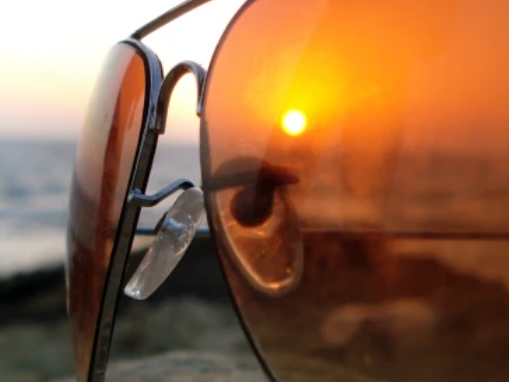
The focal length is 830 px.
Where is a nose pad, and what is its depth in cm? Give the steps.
Location: (168, 244)
Opposite edges: (134, 298), (200, 191)
Size in the image = sqrt((200 - 134)^2 + (298 - 191)^2) = 126 px
Actual size: about 1.4 cm
Distance from the camera = focal length * actual size / size in the image = 830 * 1.4 / 126 = 9.2 cm
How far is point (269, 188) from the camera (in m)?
0.082
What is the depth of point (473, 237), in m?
0.080
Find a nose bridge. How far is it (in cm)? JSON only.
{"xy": [168, 91], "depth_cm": 9.8}
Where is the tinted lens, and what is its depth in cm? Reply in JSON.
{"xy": [480, 221], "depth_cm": 8.0}
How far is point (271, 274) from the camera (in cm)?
8.3
